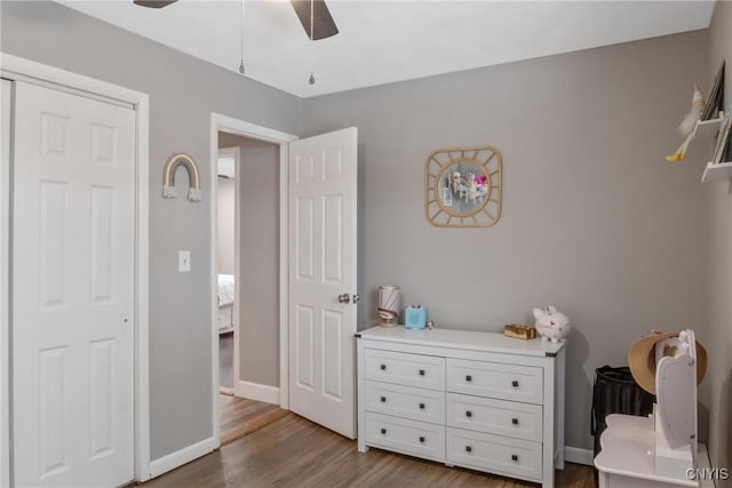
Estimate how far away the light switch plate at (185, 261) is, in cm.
303.5
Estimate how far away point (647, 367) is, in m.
1.959
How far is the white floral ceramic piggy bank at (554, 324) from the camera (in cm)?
290.4
